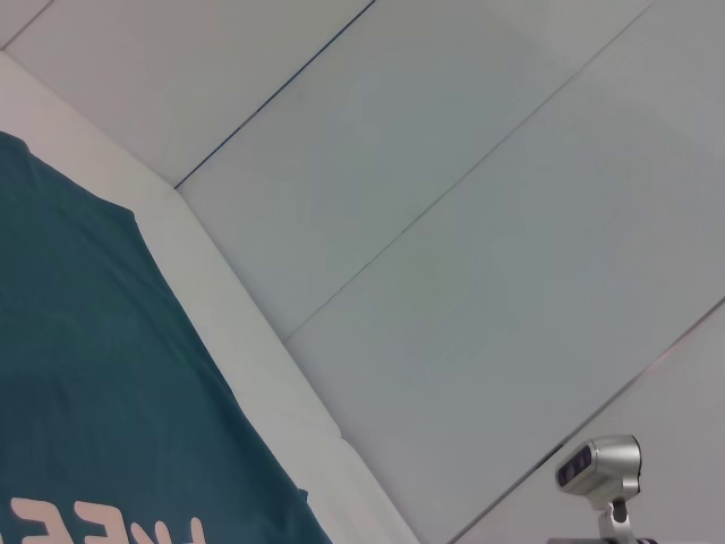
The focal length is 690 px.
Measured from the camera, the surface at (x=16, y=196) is 23.5 inches away.
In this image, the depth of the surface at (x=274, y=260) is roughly 44.7 inches.
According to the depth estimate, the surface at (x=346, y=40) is 47.9 inches from the camera.
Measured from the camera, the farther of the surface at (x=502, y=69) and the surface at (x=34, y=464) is the surface at (x=502, y=69).
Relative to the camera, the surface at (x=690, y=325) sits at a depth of 33.6 inches.
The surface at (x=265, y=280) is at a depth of 44.4 inches.
